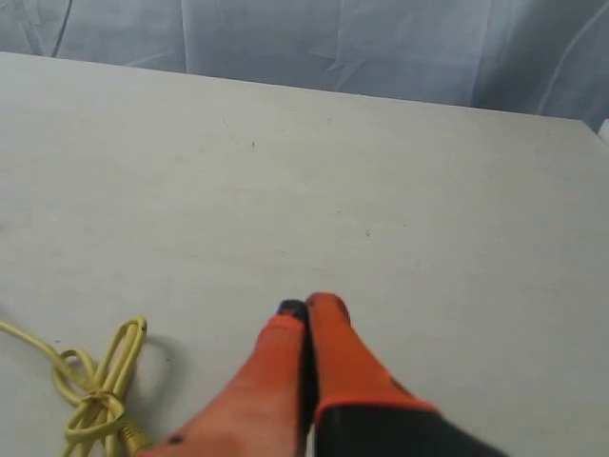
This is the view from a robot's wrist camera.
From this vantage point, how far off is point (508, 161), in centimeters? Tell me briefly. The distance between the lens and point (508, 161) is 55.3 centimeters.
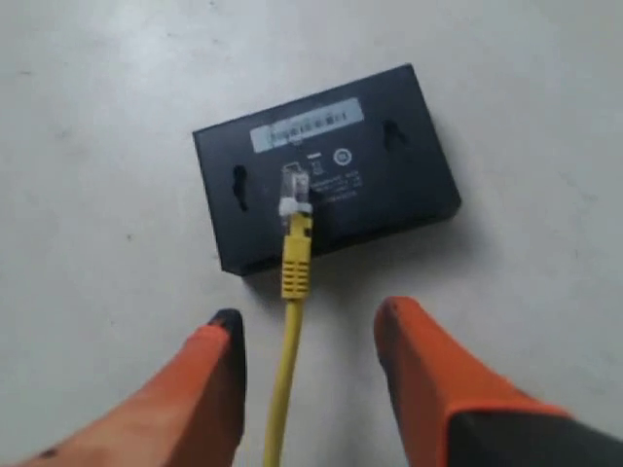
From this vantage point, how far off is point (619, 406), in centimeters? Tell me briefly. The distance between the lens and point (619, 406) is 16.1 centimeters.
